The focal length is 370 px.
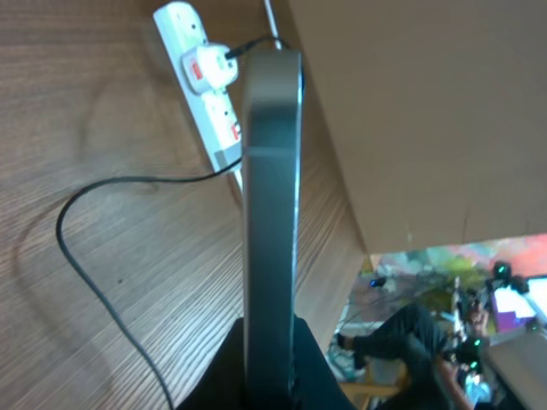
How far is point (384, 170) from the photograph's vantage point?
2.636 feet

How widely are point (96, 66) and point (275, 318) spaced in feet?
1.18

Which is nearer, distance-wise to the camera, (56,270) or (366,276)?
(56,270)

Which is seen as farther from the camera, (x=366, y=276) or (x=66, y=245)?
(x=366, y=276)

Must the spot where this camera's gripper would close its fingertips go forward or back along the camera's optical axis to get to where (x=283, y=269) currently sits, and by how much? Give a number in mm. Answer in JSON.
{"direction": "back", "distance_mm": 34}

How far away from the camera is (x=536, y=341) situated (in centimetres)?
13.5

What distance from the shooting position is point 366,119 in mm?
774

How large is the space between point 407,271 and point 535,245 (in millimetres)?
719

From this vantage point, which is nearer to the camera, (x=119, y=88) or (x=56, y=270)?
(x=56, y=270)

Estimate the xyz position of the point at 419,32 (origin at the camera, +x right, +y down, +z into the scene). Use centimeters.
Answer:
(26.6, -31.4, 67.0)

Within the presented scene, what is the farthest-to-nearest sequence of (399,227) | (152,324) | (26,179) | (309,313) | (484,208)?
(399,227)
(484,208)
(309,313)
(152,324)
(26,179)

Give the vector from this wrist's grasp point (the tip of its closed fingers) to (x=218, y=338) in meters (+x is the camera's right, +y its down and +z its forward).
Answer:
(-0.062, 0.121, 0.331)

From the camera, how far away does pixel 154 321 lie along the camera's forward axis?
0.35m

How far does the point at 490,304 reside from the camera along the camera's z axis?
6.985ft

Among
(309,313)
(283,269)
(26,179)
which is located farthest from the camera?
(309,313)

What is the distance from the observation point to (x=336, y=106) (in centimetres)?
79.2

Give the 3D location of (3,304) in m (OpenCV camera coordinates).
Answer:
(-0.187, 0.069, 0.252)

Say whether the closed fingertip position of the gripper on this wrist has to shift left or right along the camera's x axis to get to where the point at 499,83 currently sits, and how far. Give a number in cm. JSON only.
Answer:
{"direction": "right", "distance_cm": 40.2}

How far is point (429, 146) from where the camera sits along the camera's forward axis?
0.74 meters

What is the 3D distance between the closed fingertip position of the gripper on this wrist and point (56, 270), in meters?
0.26

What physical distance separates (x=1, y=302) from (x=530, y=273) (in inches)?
100.41

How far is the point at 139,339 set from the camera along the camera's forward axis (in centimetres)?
33.8

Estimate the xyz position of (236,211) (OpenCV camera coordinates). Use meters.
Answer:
(-0.049, 0.008, 0.491)

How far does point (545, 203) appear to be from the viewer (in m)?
0.70

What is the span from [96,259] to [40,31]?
0.20 meters

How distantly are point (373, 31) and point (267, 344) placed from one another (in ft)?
2.47

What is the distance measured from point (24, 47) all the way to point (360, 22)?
59.4 cm
